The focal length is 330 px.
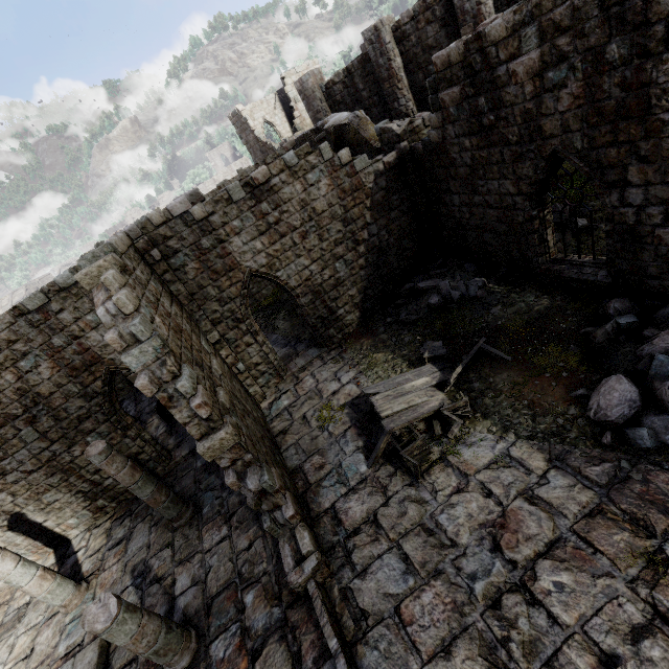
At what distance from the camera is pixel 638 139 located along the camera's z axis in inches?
234

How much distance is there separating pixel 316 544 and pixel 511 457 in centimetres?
439

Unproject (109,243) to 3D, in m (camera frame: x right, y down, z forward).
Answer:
(-4.83, -1.96, 7.18)

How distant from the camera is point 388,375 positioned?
1035cm

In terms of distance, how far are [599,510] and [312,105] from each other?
22.9 m

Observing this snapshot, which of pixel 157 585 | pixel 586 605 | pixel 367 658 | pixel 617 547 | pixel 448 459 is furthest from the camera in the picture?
pixel 157 585

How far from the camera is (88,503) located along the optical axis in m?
11.4

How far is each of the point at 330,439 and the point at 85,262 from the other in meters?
7.21

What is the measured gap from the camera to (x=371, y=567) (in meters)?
6.38

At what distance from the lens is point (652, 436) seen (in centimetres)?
565

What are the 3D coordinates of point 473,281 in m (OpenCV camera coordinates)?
(4.47, -1.70, 10.80)

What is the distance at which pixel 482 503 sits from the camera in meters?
6.35

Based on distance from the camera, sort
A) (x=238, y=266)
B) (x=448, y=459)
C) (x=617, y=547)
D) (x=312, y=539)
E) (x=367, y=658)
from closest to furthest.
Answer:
(x=617, y=547)
(x=367, y=658)
(x=312, y=539)
(x=448, y=459)
(x=238, y=266)

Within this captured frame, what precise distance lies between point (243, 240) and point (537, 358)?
885 cm

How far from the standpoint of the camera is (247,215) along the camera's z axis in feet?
34.0

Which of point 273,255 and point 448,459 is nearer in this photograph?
point 448,459

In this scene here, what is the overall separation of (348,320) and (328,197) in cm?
452

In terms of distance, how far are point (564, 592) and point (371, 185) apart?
37.1 feet

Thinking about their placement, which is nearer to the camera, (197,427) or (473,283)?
(197,427)

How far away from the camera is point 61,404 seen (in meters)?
10.1

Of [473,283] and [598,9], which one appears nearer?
[598,9]

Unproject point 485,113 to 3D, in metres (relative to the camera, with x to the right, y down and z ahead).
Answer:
(3.66, -5.36, 8.11)

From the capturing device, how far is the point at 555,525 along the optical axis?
219 inches
